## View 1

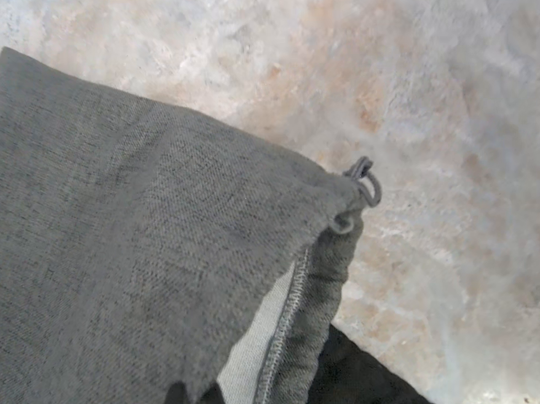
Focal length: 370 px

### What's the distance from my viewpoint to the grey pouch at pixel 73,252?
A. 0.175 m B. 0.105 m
A

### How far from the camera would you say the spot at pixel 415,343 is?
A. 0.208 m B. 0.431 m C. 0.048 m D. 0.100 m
A

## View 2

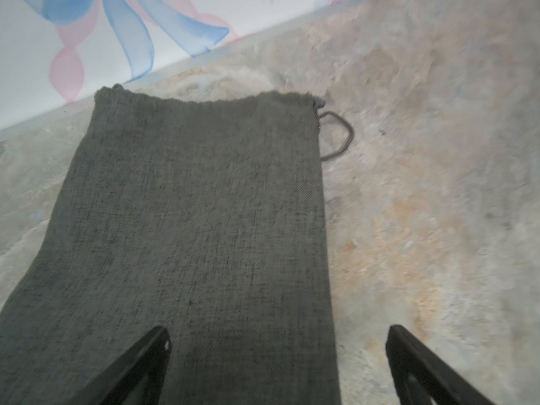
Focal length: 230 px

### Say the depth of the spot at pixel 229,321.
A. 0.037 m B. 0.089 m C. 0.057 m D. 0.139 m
D

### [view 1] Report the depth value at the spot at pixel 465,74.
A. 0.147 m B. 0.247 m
B

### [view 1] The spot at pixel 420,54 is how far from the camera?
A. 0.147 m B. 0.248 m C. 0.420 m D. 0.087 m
B

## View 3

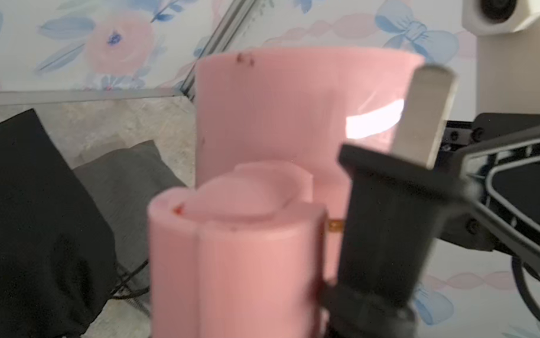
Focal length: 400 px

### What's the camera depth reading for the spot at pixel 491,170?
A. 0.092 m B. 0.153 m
B

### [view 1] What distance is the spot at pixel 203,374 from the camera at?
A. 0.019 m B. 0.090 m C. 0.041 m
B

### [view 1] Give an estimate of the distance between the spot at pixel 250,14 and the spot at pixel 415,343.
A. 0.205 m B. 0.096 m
A

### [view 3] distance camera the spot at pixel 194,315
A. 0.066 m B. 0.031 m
A

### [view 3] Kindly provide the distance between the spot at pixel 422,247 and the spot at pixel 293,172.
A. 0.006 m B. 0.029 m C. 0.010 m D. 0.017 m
B

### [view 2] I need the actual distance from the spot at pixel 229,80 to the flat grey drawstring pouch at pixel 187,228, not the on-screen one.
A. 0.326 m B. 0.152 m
B

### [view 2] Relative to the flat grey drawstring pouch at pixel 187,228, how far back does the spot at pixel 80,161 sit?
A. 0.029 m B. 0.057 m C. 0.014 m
A

